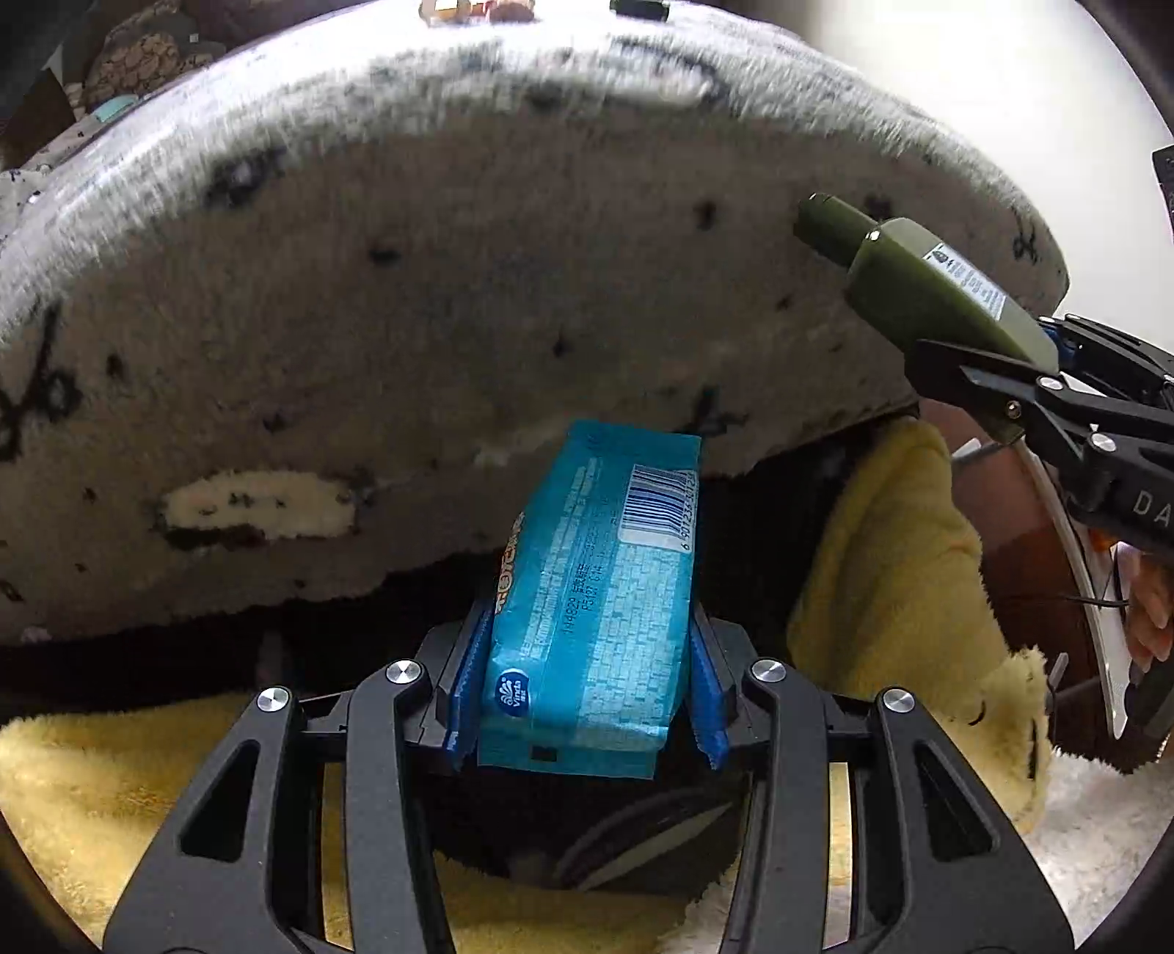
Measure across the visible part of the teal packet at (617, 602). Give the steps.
Actual size ≈ 4.4 cm
Edges: (497, 588), (688, 611)
Size in the image = √((688 − 497)² + (611 − 588)²) = 192 px
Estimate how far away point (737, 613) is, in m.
0.310
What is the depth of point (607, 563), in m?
0.103
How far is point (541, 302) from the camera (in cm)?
13.3
